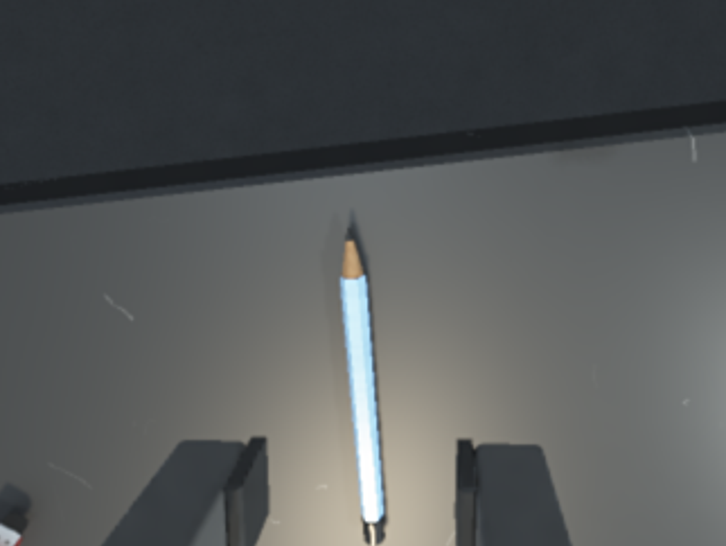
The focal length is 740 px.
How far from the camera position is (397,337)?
0.228m

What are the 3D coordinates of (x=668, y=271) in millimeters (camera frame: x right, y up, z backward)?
(90, 0, -208)

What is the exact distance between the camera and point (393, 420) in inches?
9.51

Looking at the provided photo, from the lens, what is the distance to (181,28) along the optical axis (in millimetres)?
972

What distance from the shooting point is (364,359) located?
0.739 feet

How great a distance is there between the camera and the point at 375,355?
232 millimetres

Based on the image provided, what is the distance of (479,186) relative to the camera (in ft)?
0.672

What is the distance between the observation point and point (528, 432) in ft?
0.777

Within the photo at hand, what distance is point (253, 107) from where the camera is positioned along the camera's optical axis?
100.2cm

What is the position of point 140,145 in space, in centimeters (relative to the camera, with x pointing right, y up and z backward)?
(-29.6, 17.3, -104.6)

